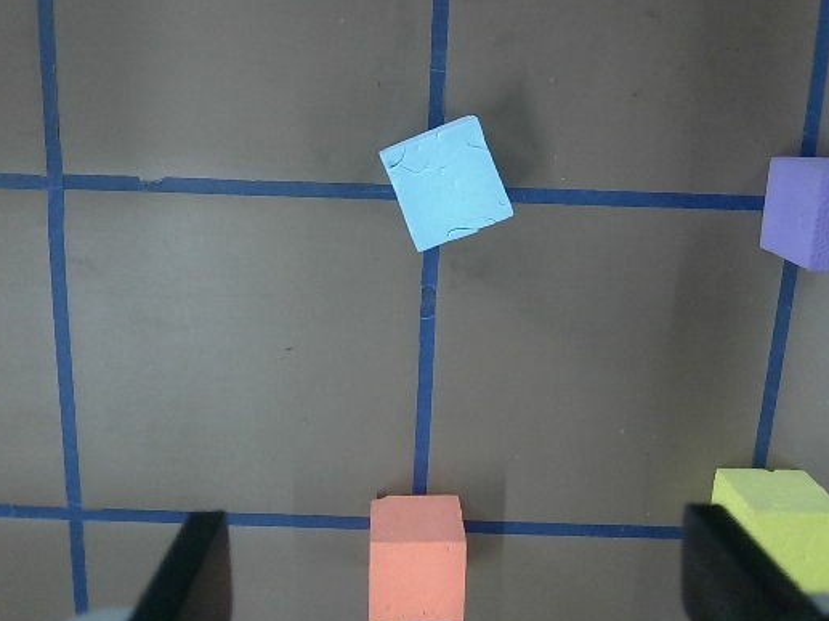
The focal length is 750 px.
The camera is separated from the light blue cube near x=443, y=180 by 41.9 cm.
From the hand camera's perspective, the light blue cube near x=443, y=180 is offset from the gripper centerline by 7.0 cm up.
